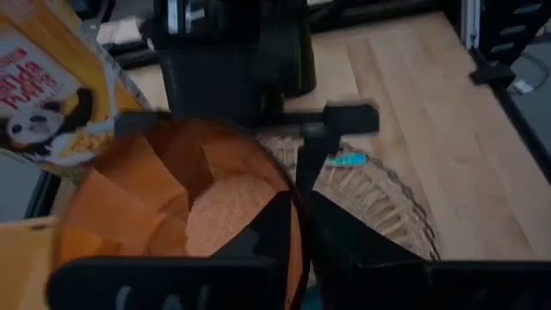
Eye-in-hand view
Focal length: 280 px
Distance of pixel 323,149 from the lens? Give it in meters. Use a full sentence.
Measured from the camera, pixel 323,149 is 0.186 metres away.
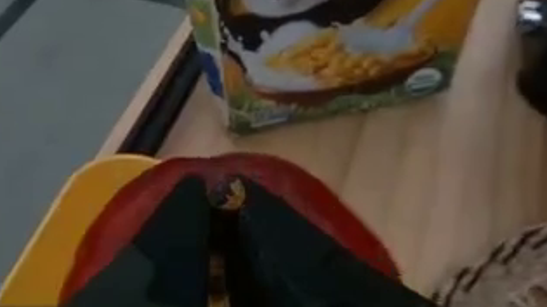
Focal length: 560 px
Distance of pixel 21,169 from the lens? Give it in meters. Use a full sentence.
Measured from the camera, pixel 21,169 is 1.380 metres away.
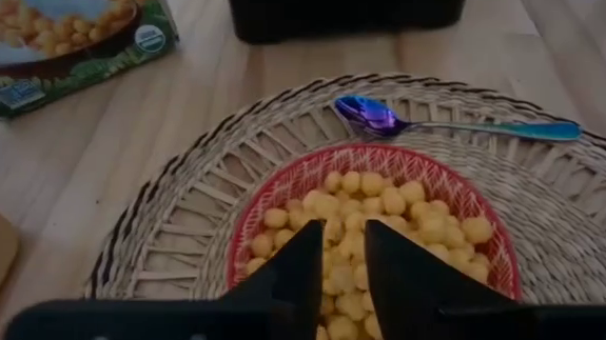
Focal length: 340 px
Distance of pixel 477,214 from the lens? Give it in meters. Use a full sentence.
Measured from the camera, pixel 477,214 is 0.149 metres away.
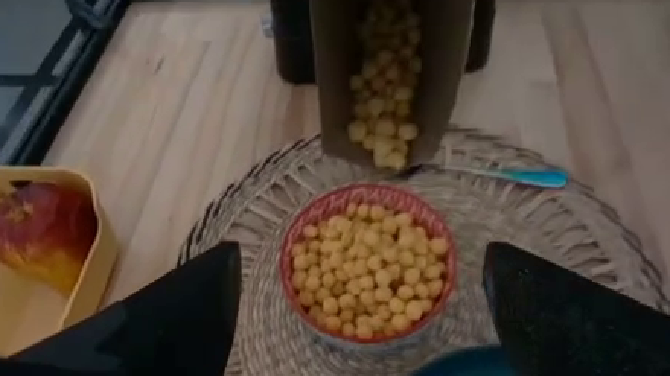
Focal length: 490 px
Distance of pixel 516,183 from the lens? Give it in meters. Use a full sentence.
Measured from the camera, pixel 516,183 is 0.431 metres away.
